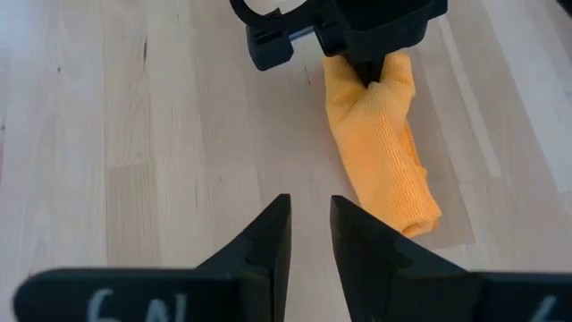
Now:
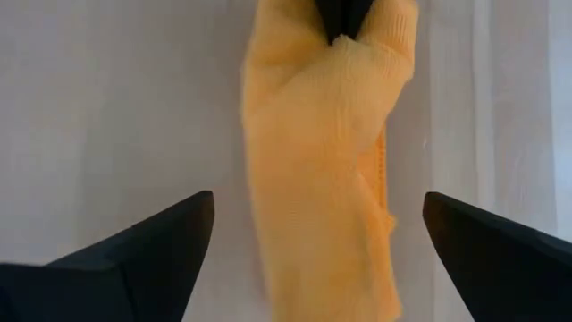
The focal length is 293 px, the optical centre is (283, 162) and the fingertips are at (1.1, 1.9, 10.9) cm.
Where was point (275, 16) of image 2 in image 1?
[335, 79]
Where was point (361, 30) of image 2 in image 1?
[381, 77]
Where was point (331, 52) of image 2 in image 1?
[368, 91]
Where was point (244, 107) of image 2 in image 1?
[330, 125]
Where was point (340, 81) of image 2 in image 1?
[377, 103]
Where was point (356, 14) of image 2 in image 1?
[375, 69]
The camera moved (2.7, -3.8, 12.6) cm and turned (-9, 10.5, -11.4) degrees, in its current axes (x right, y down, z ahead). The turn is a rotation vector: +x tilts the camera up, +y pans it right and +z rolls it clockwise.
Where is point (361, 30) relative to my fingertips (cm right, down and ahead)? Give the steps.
Match in image 1: (381, 77)
Lens distortion: small, but the parallax is too slight for a reliable depth
Depth ≈ 14.7 cm
Right of the camera = (x - centre x) * depth / focal length = (361 - 283) * 14.7 / 293 = 3.9 cm
Down from the camera = (y - centre y) * depth / focal length = (30 - 162) * 14.7 / 293 = -6.6 cm
From the fingertips = (right, down, depth) - fingertips = (3.9, -6.6, 14.7) - (1.1, 1.9, 10.9) = (2.8, -8.5, 3.8) cm
Between the fingers? no
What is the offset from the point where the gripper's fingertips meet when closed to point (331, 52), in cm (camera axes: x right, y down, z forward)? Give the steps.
Match in image 1: (368, 91)
Lens distortion: small
Corrected for the turn = (368, 91) rotated by (9, -10.5, 11.4) degrees = (332, 58)
Parallax in y = 58 - 52 = 6 px, too small to triangulate
Depth ≈ 14.0 cm
Right of the camera = (x - centre x) * depth / focal length = (331 - 283) * 14.0 / 293 = 2.3 cm
Down from the camera = (y - centre y) * depth / focal length = (52 - 162) * 14.0 / 293 = -5.3 cm
From the fingertips = (right, down, depth) - fingertips = (2.3, -5.3, 14.0) - (1.1, 1.9, 10.9) = (1.2, -7.2, 3.1) cm
Between the fingers? no
